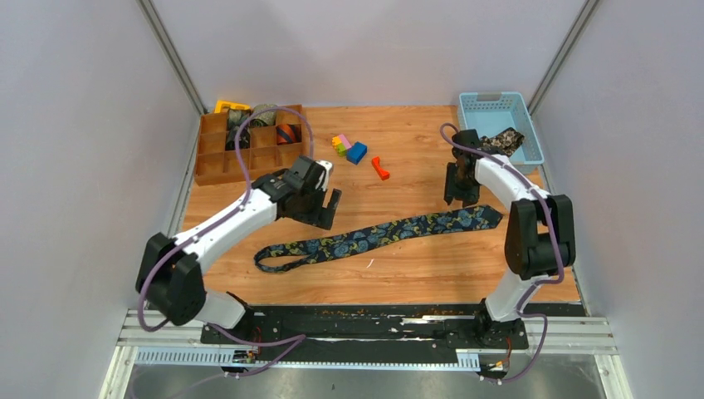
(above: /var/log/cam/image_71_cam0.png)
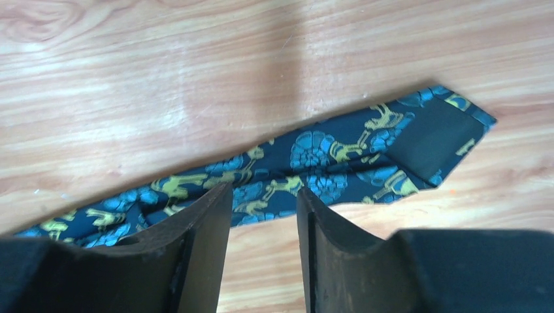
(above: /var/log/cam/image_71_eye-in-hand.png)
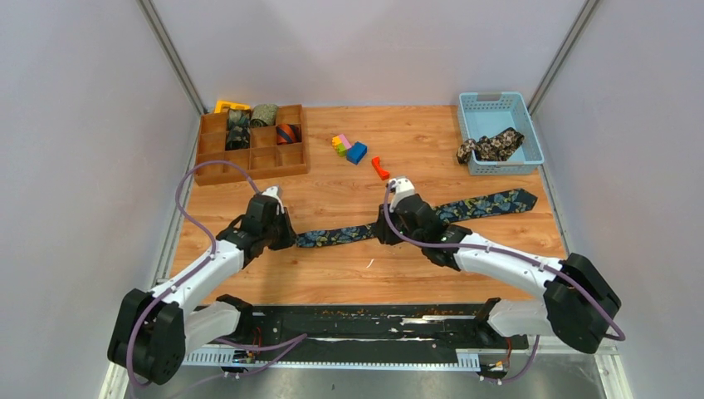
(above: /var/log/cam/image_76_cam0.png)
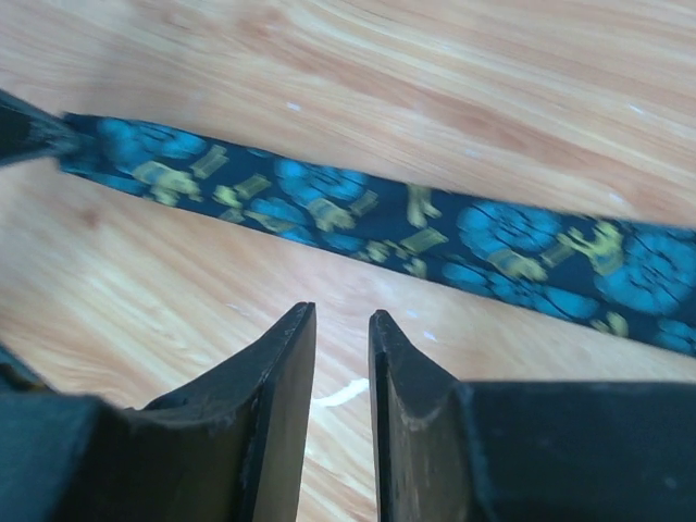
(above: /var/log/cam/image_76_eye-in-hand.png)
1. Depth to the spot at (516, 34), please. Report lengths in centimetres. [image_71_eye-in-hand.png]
15.6 centimeters
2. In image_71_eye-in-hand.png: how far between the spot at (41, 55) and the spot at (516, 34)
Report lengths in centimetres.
26.6 centimeters
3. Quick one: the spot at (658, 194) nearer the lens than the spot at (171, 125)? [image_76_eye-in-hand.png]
yep
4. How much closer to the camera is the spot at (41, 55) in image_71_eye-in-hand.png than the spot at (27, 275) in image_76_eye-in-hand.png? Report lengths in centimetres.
18.0 centimeters
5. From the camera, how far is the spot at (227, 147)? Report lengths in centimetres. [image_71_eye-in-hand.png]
19.0 centimeters
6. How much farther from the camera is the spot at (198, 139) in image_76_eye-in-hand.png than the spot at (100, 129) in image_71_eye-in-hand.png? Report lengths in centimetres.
8.5 centimeters
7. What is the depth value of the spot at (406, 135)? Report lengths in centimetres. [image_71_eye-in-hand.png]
18.3 centimeters
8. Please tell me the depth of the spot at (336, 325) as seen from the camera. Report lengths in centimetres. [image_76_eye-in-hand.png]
25.1 centimeters
